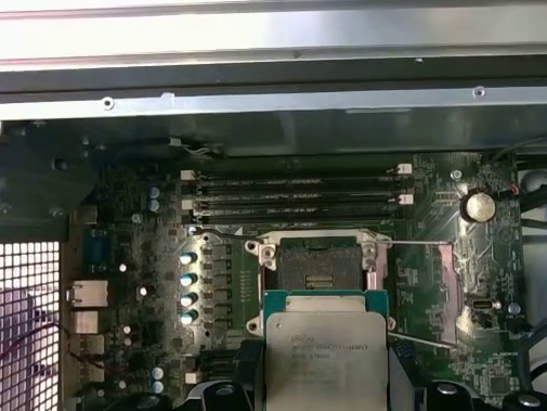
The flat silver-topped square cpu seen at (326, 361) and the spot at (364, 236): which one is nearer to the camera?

The flat silver-topped square cpu seen at (326, 361)

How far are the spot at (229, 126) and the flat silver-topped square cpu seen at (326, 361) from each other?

13.7 centimeters

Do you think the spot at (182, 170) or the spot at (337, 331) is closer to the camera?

The spot at (337, 331)

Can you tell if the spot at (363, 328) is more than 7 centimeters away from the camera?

Yes

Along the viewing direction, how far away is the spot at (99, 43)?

33.9 centimeters

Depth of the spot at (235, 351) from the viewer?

30.2 centimeters

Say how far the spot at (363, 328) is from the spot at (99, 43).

30.4 centimeters

